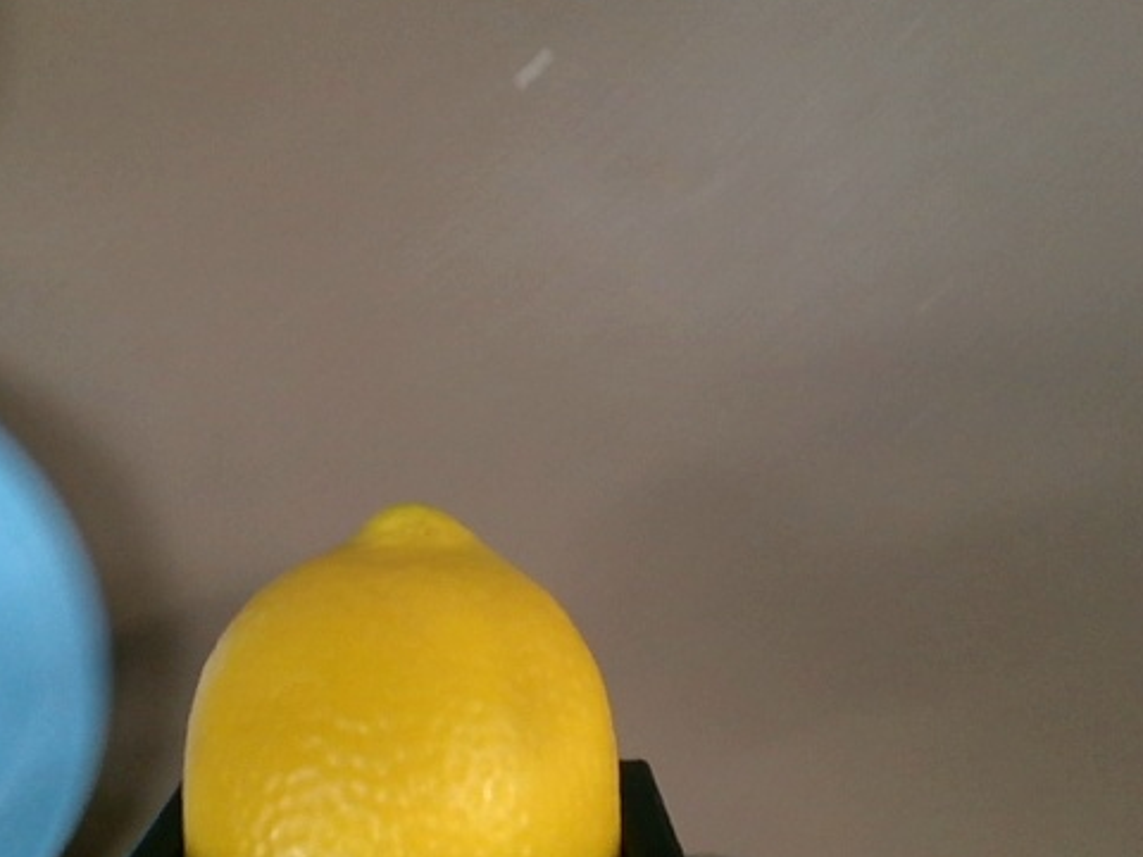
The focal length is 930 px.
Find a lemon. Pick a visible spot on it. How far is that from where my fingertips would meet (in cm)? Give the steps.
Where the fingertips would meet: pixel (419, 798), depth ~ 16.4 cm
Lemon: pixel (403, 841), depth ~ 10.9 cm
Ahead = object depth - fingertip depth = 10.9 - 16.4 = -5.5 cm
Right of the fingertips ~ 0.2 cm
Down from the fingertips ~ -1.5 cm
Distance = sqrt(ahead**2 + right**2 + down**2) = sqrt((-5.5)**2 + 0.2**2 + (-1.5)**2) = 5.7 cm
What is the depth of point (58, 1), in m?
0.265
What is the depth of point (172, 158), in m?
0.270
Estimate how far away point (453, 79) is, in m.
0.271
